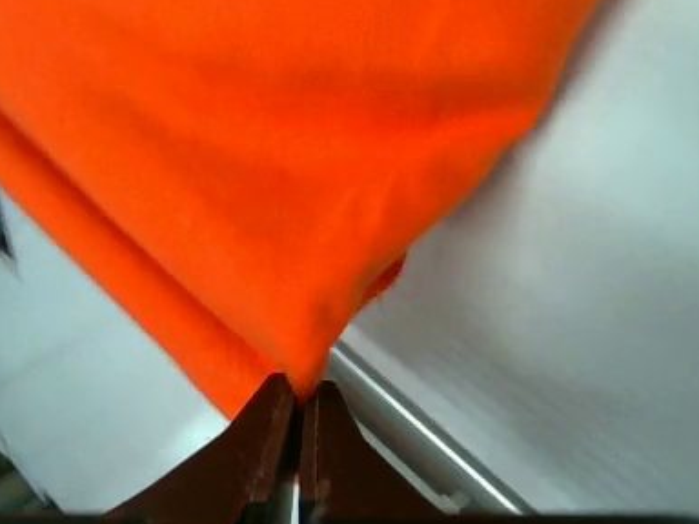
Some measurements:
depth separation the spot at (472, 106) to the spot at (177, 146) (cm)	4
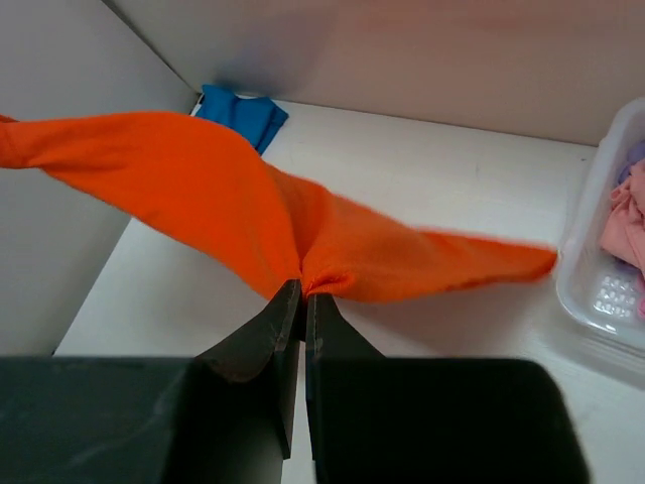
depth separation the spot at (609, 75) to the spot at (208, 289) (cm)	28
